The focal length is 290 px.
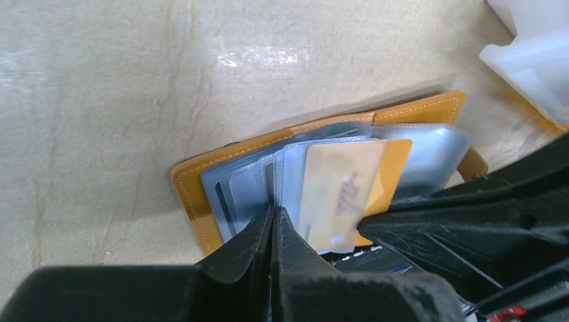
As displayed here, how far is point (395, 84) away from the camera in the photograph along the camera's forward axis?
0.490ft

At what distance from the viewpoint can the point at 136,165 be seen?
11.6 cm

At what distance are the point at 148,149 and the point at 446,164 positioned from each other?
0.502 feet

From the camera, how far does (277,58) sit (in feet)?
0.37

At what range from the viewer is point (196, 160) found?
0.12 meters

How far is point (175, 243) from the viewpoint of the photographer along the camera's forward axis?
6.05 inches

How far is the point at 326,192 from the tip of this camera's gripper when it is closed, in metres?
0.03

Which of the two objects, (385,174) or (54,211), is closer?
(54,211)

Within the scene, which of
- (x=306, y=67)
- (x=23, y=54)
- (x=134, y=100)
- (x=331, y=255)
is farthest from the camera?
(x=331, y=255)

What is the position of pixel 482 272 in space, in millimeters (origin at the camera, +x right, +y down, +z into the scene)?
(105, 59, 155)

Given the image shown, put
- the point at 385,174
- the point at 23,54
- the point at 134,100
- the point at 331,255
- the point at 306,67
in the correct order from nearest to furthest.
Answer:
the point at 23,54 → the point at 134,100 → the point at 306,67 → the point at 385,174 → the point at 331,255

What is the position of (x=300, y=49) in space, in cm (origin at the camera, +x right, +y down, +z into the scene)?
(0.4, -4.6, 11.5)

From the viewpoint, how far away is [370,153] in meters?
0.14

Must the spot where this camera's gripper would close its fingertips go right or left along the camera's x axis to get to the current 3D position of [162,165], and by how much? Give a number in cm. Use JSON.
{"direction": "left", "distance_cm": 4.5}

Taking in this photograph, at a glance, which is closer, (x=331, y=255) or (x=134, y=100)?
(x=134, y=100)

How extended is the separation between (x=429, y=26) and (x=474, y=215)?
0.317 ft

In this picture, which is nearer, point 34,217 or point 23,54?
point 23,54

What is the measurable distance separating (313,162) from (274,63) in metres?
0.05

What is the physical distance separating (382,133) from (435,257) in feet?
0.27

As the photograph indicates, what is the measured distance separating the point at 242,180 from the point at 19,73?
8.5 centimetres

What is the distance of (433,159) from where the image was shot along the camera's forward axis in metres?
0.16

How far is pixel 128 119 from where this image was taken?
10.3cm

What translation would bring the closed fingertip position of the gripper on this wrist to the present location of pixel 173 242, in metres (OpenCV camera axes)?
(-0.053, 0.018, 0.004)

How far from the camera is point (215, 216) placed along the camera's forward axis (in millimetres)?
145

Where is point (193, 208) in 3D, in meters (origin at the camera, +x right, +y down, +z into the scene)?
(-0.046, 0.021, 0.138)

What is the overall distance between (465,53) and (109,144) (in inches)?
7.09

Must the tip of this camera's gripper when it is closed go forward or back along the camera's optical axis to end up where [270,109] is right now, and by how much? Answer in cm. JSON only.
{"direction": "back", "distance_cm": 2.2}
